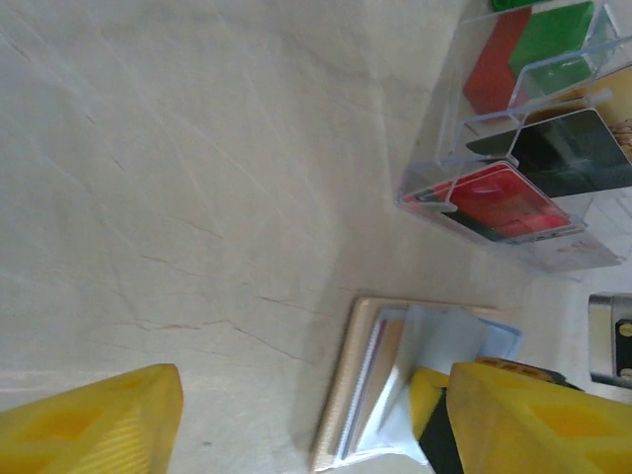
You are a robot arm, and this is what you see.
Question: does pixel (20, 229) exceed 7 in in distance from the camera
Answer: nope

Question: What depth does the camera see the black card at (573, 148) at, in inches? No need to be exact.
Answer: about 7 in

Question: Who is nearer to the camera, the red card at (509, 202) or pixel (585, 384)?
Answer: the red card at (509, 202)

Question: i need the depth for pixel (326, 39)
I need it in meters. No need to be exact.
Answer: about 0.16 m

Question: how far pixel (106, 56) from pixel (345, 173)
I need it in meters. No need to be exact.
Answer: about 0.11 m

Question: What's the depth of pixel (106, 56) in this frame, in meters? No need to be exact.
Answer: about 0.12 m

